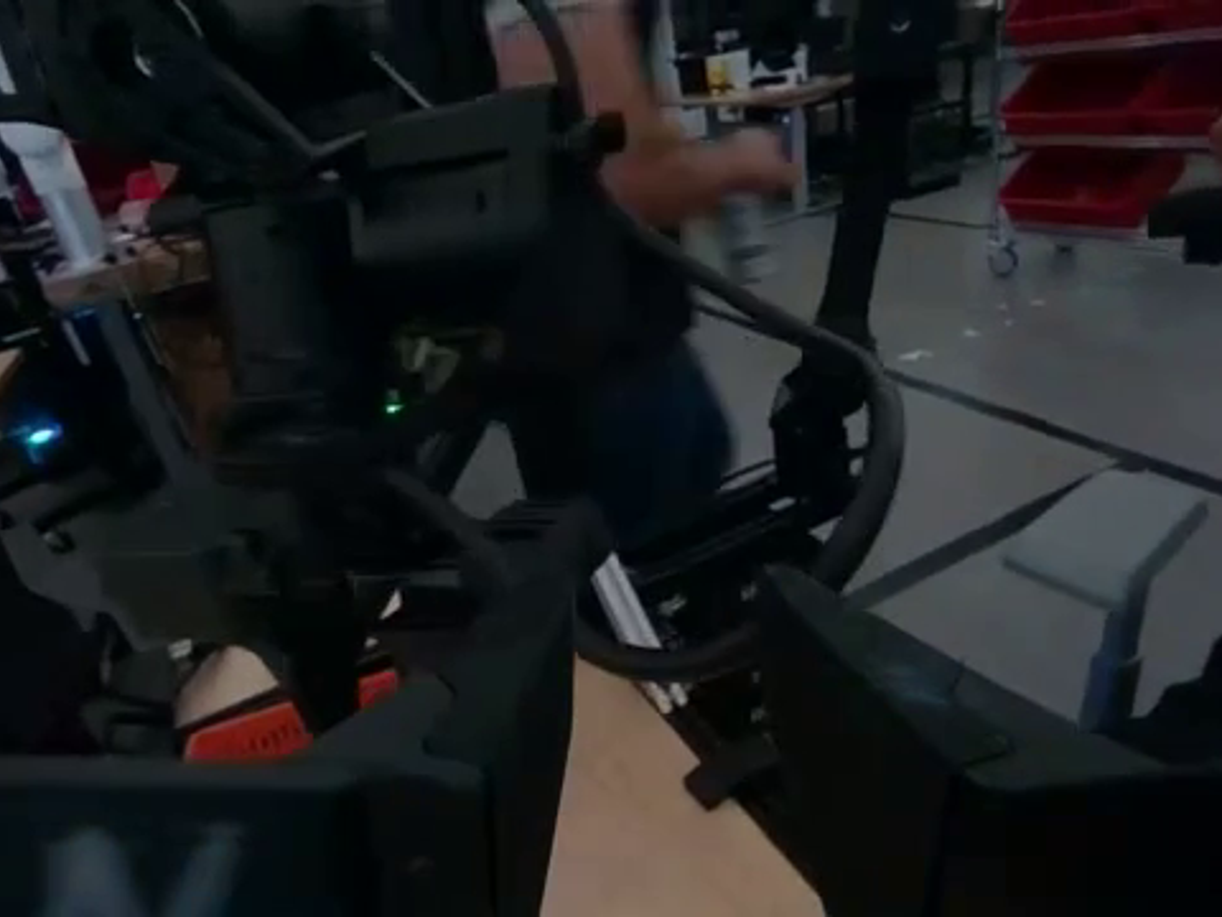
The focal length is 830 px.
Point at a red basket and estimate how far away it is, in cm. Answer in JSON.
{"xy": [1075, 92], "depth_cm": 326.1}
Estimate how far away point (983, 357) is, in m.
3.094
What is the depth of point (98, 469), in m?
2.987
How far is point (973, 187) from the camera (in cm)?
526.7
